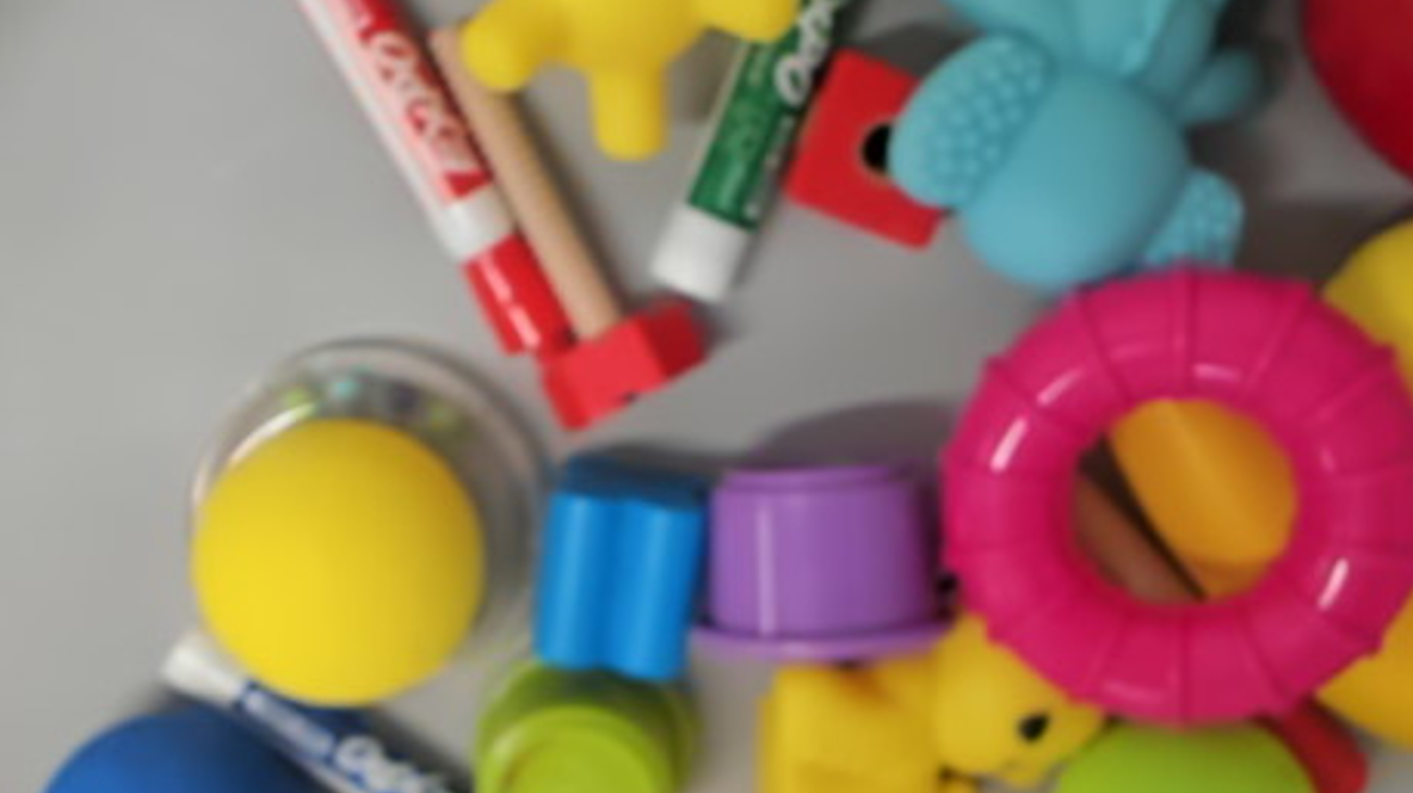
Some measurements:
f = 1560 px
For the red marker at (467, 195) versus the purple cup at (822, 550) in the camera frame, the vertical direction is up.
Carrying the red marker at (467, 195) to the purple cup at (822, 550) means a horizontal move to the right in the frame.
